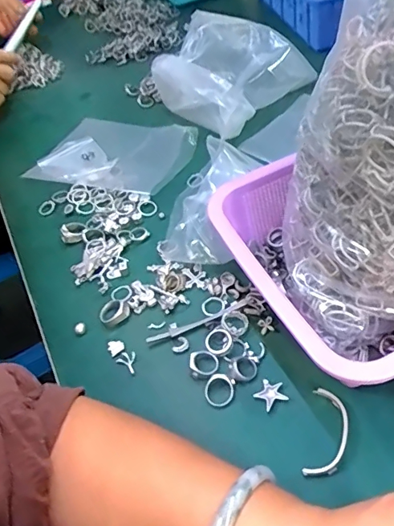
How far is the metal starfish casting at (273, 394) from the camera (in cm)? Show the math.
Endpoints: (255, 399), (281, 382)
Actual size ~ 2.5 cm
Size in pixels = sqrt((281 - 255)**2 + (399 - 382)**2) = 31 px
Focal length ~ 470 px
Distance = focal length * actual size / size in pixels = 470 * 2.5 / 31 = 37.9 cm
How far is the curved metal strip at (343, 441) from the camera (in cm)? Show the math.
Endpoints: (330, 391), (316, 477)
Actual size ~ 6.4 cm
Size in pixels = sqrt((330 - 316)**2 + (477 - 391)**2) = 87 px
Distance = focal length * actual size / size in pixels = 470 * 6.4 / 87 = 34.6 cm
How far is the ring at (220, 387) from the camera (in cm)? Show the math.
Endpoints: (219, 373), (219, 408)
Actual size ~ 2.8 cm
Size in pixels = 408 - 373 = 35 px
Distance = focal length * actual size / size in pixels = 470 * 2.8 / 35 = 37.6 cm
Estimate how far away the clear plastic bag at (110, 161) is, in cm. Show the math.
Endpoints: (22, 176), (197, 131)
Actual size ~ 23.4 cm
Size in pixels = sqrt((197 - 22)**2 + (176 - 131)**2) = 181 px
Distance = focal length * actual size / size in pixels = 470 * 23.4 / 181 = 60.8 cm
